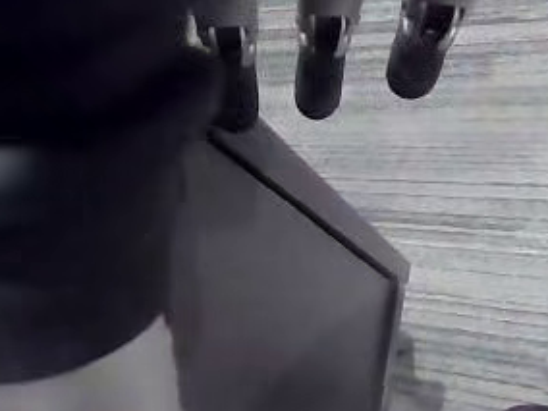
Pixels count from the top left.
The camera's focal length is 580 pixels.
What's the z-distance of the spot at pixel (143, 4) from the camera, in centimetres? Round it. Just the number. 5
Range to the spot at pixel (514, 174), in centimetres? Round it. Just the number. 64
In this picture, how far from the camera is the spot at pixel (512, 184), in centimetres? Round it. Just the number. 63
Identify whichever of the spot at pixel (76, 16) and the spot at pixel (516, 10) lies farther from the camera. spot at pixel (516, 10)
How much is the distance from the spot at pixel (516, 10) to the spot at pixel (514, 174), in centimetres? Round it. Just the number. 19
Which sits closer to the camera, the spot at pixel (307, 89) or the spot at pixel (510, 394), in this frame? spot at pixel (307, 89)
